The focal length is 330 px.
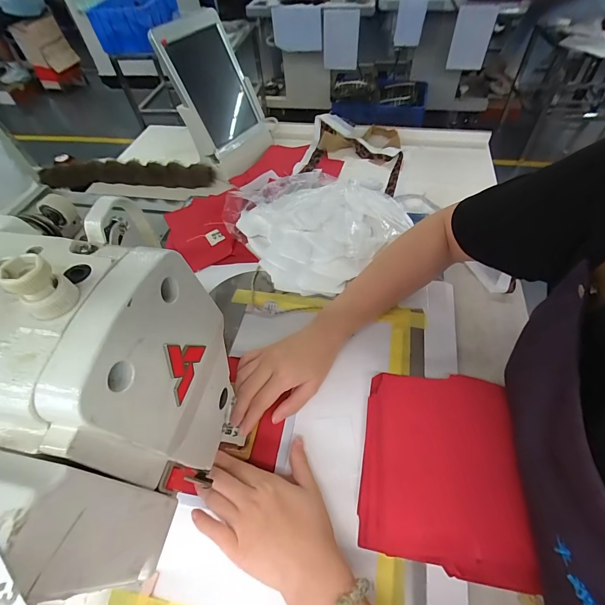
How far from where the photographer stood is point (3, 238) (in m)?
0.179

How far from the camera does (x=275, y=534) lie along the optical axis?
273mm

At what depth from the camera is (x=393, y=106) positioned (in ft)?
7.799

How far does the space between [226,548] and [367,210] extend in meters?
0.464

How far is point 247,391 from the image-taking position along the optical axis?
353 millimetres

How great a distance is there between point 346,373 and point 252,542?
193 mm

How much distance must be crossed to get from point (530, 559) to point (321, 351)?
0.829 feet

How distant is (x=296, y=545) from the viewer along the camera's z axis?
26.6cm

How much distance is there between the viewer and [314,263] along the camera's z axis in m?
0.497

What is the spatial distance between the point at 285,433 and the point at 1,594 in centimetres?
27.2

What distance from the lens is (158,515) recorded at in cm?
19.8

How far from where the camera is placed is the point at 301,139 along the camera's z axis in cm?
77.2

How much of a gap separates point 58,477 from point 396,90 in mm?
2931

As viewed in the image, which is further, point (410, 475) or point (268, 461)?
point (268, 461)

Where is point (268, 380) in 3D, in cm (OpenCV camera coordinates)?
(-3.5, 8.1, 34.8)

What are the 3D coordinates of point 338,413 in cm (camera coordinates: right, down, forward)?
(4.0, 12.4, 37.2)

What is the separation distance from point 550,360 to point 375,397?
0.165 meters

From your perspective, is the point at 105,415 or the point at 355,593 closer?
the point at 105,415

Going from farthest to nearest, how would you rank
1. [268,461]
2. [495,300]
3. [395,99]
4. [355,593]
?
[395,99] → [495,300] → [268,461] → [355,593]

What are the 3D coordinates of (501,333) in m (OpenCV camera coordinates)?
(0.263, 0.040, 0.433)

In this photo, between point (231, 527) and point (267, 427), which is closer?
point (231, 527)

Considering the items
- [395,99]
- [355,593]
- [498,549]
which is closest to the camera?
[355,593]

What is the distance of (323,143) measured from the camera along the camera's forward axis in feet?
2.410
